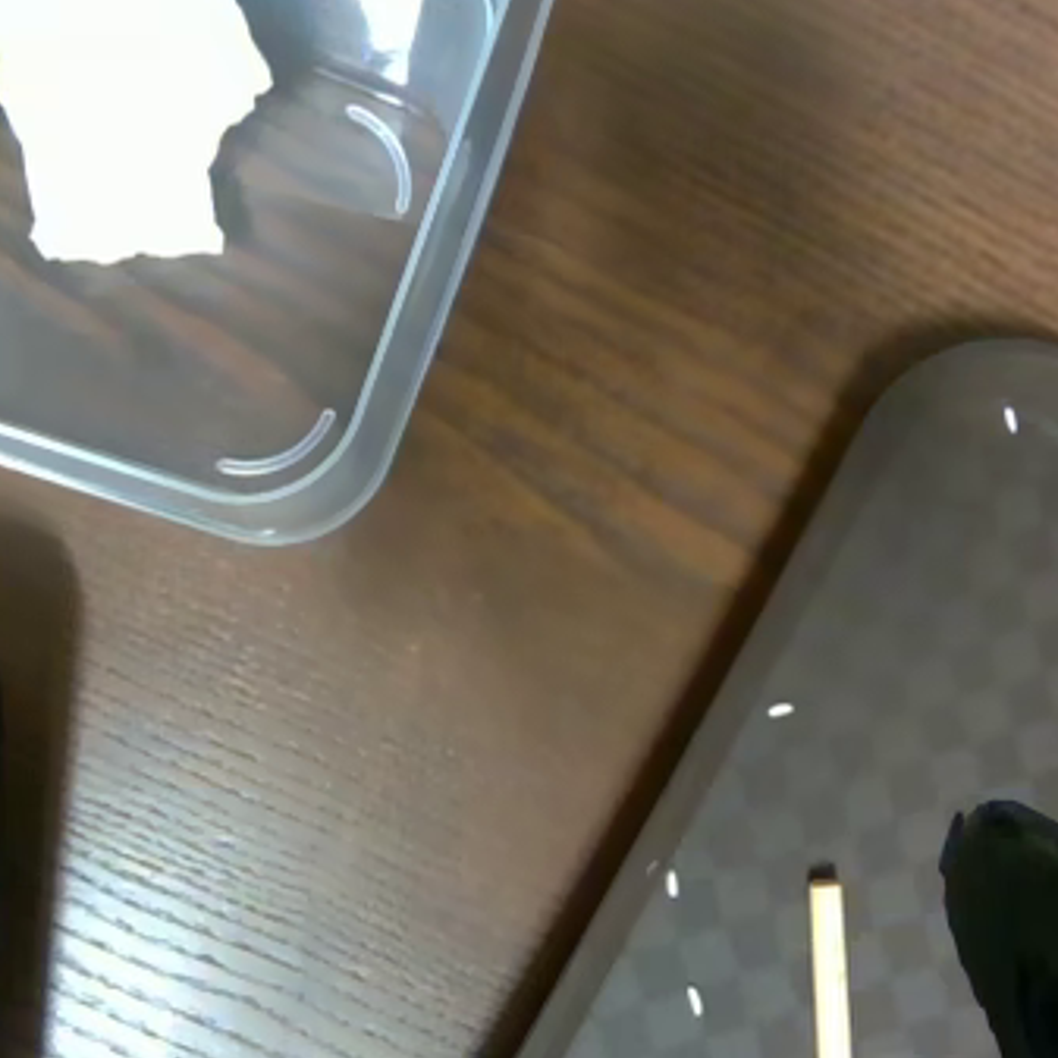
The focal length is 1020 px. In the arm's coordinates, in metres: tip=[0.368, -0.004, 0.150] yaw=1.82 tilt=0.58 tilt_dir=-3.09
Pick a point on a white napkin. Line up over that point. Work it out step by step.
White napkin: pixel (102, 17)
Going straight down, the gripper lands at: (382, 708)
Error right in the picture ≈ -0.066 m
Error up in the picture ≈ 0.151 m
Picture right, in the arm's axes = (cos(yaw), sin(yaw)) = (cos(1.82), sin(1.82)) = (-0.247, 0.969)
Picture up, in the arm's axes = (-sin(yaw), cos(yaw)) = (-0.969, -0.247)
Move = error right · picture right + error up · picture up = -0.066 · (-0.247, 0.969) + 0.151 · (-0.969, -0.247) = (-0.130, -0.101) m
New position = tip + move = (0.368, -0.004) + (-0.130, -0.101) = (0.238, -0.105) m
Distance to move = √((-0.130)² + (-0.101)²) = 0.165 m
Lined up already (within 0.02 m)? 0.165 ≥ 0.02, so no
